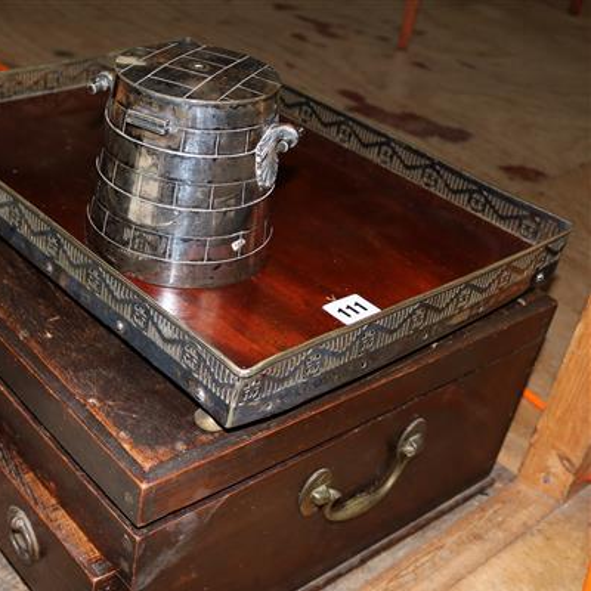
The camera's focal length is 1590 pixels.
### Would the silver biscuit barrel seen at column 188, row 164 go between two walls 10 centimeters apart?
1: Yes 2: No
2

### Straight-line distance, the silver biscuit barrel seen at column 188, row 164 to the brass swing handle seen at column 365, row 498?
1: 42 centimeters 2: 28 centimeters 3: 92 centimeters 4: 62 centimeters
2

